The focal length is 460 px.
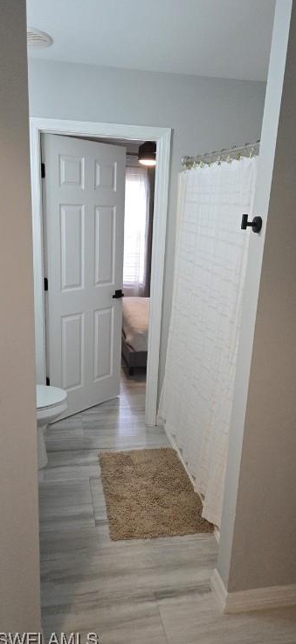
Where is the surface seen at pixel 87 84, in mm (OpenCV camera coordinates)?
(-385, -1513, 2920)

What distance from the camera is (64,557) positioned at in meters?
2.20

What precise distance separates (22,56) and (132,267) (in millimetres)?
5306

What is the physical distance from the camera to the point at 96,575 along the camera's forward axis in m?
2.10

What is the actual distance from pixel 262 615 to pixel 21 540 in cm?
112

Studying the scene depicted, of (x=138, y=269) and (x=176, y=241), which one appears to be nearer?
(x=176, y=241)

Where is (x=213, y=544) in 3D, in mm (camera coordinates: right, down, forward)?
(337, 1143, 2347)

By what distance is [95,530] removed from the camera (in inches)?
93.8

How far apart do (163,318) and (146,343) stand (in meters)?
1.00

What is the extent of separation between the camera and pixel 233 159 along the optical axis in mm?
2286

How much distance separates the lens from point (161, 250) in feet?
10.6

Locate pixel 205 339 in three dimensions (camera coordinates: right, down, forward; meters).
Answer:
(0.33, 0.10, 2.59)

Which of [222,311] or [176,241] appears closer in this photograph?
[222,311]

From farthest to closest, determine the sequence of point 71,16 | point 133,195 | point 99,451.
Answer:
point 133,195, point 99,451, point 71,16

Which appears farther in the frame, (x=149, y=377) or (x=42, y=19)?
(x=149, y=377)

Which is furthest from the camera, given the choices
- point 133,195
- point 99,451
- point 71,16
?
point 133,195

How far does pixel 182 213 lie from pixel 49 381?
62.5 inches

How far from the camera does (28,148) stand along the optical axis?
1.26 meters

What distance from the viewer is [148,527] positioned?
241 centimetres

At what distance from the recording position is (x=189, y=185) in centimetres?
291

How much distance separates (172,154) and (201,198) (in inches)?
24.2

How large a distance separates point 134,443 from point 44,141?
7.12 feet

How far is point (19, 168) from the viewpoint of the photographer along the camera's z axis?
125cm
